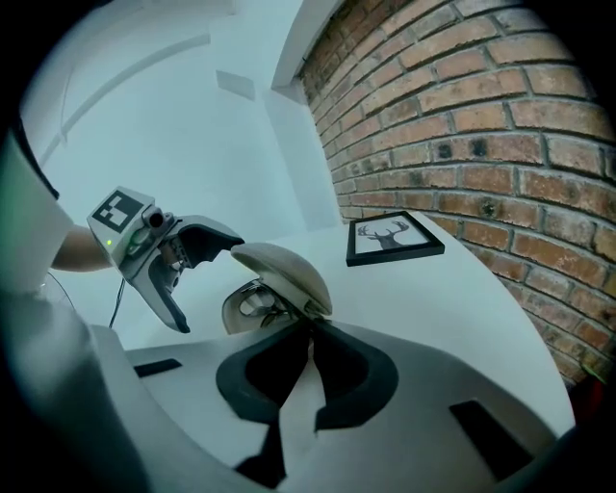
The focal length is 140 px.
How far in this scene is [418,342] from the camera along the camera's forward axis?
0.093m

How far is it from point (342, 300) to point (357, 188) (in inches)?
19.58

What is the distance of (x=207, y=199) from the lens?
2.060 feet

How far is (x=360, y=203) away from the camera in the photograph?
56.4 centimetres

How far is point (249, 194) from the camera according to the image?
2.214 ft

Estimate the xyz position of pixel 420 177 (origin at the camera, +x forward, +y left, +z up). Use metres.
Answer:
(0.298, -0.283, 0.176)

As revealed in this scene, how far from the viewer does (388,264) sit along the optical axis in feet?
0.656

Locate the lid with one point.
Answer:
(281, 270)

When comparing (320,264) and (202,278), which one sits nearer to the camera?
(320,264)

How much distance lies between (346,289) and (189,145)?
95.8 cm

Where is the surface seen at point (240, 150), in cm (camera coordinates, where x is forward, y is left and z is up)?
(60.4, 34.4, 47.6)

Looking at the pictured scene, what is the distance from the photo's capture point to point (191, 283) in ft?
1.261

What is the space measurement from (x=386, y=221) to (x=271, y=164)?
598 mm

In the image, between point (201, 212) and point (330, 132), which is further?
point (201, 212)

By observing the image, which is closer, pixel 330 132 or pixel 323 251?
pixel 323 251

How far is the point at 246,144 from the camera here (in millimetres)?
602

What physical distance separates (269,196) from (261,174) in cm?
11.9

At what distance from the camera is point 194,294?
1.019 feet
